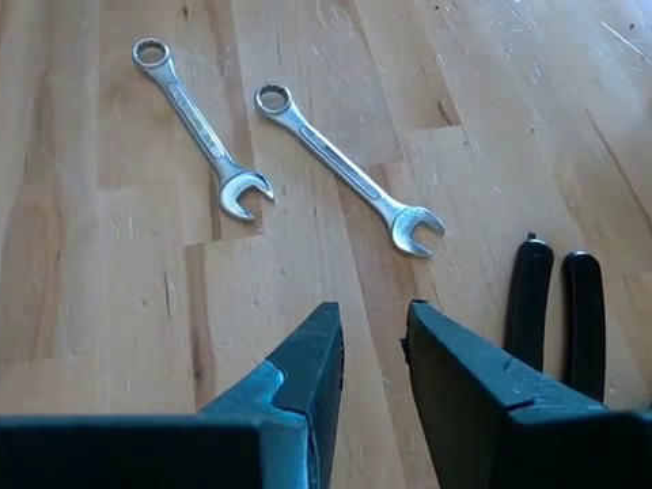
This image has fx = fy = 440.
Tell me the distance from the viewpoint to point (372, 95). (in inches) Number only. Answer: 11.1
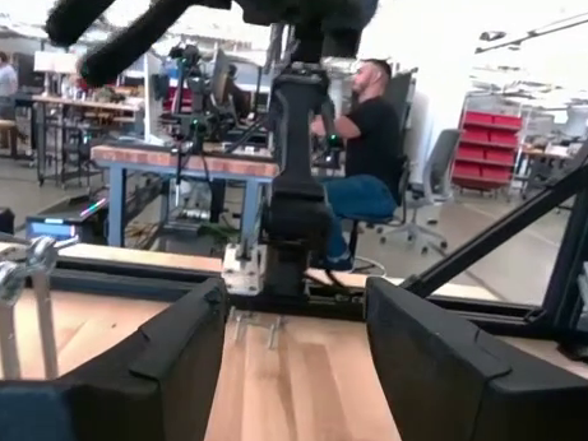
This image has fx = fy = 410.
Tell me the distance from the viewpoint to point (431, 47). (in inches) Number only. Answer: 178.2
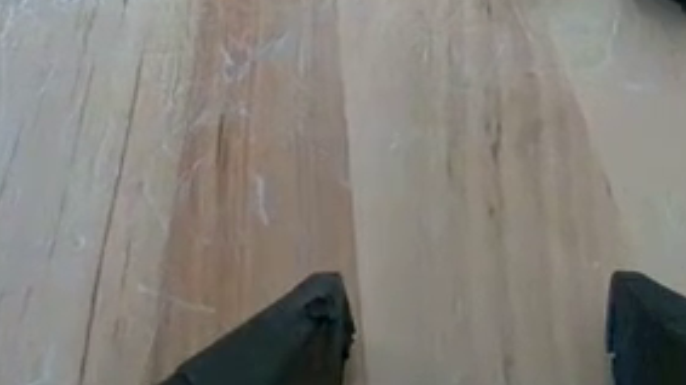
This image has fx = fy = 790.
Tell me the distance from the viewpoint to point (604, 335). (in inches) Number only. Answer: 4.4
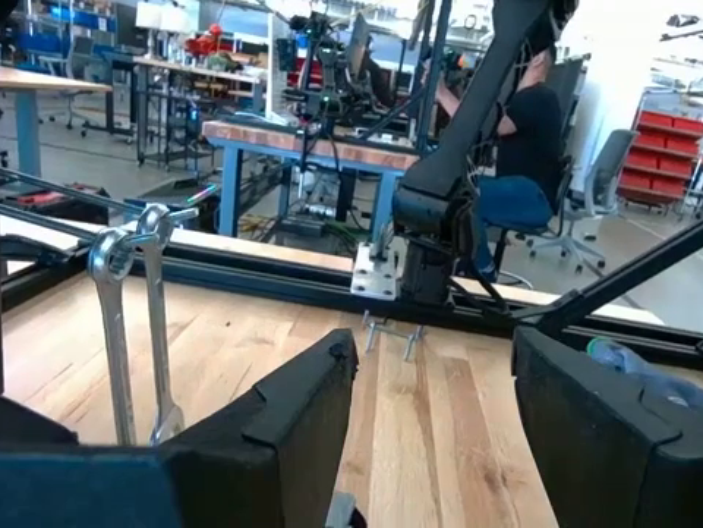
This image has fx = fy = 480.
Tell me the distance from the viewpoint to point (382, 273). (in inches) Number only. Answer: 22.6
